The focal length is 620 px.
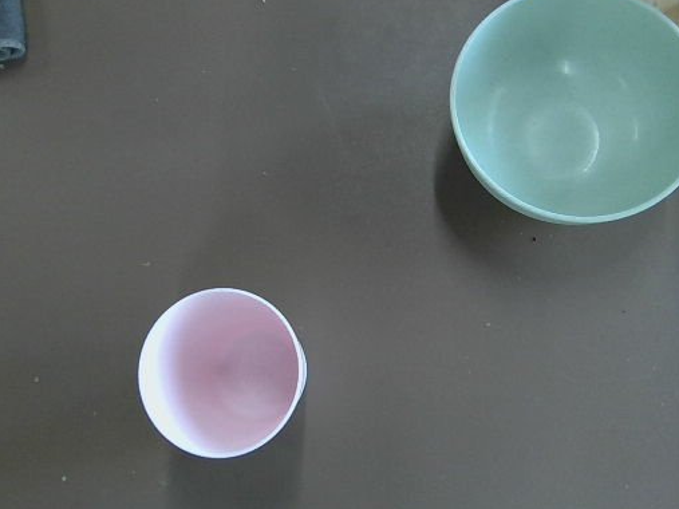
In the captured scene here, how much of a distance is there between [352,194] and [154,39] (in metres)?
0.170

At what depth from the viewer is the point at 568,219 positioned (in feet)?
1.006

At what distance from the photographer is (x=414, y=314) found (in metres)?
0.363

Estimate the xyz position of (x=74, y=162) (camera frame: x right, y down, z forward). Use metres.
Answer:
(-0.169, -0.058, 0.402)

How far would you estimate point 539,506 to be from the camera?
0.336m

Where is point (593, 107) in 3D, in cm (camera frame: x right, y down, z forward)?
(15.0, -8.7, 36.2)

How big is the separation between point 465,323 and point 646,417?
0.369 feet

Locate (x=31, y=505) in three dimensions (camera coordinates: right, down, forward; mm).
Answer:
(-179, 146, 363)

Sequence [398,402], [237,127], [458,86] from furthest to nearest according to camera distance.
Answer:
[237,127], [398,402], [458,86]

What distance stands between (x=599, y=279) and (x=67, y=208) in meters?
0.328

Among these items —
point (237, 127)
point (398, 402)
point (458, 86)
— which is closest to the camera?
point (458, 86)

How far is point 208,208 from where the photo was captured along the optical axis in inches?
15.27

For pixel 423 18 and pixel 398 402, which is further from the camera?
pixel 423 18

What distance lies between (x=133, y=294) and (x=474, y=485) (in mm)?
230

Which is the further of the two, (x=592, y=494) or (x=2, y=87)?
(x=2, y=87)

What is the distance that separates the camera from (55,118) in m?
0.409

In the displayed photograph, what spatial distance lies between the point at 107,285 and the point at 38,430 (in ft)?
0.307

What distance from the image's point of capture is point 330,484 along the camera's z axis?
1.147 feet

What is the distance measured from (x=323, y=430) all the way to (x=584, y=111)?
242 millimetres

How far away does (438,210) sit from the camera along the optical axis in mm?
373

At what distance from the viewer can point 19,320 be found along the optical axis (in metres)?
0.386

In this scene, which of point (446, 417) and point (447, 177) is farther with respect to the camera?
point (447, 177)

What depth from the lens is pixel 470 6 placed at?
0.397 meters
